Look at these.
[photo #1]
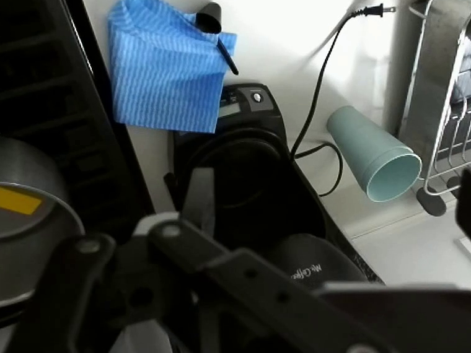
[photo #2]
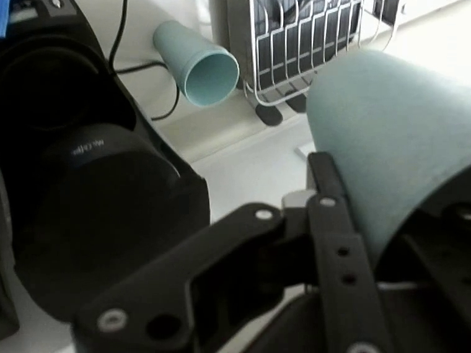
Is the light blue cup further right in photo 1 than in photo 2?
yes
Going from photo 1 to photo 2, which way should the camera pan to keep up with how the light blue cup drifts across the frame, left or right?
left
